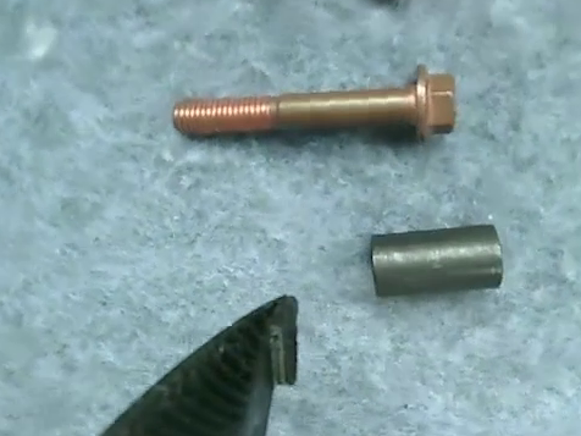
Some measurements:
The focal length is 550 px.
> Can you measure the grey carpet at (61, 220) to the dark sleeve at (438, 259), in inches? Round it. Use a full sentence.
The segment joining the grey carpet at (61, 220) and the dark sleeve at (438, 259) has a length of 4 inches.
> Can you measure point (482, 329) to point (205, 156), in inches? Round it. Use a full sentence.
The segment joining point (482, 329) and point (205, 156) has a length of 4 inches.
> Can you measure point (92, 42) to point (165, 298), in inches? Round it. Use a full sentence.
The segment joining point (92, 42) and point (165, 298) has a length of 3 inches.
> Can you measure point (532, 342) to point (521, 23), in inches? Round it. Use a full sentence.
The segment joining point (532, 342) and point (521, 23) has a length of 4 inches.
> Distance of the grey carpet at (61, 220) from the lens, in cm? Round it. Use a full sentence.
The range from the camera to the grey carpet at (61, 220) is 17 centimetres.
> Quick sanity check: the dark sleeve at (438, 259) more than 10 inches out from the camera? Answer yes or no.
No
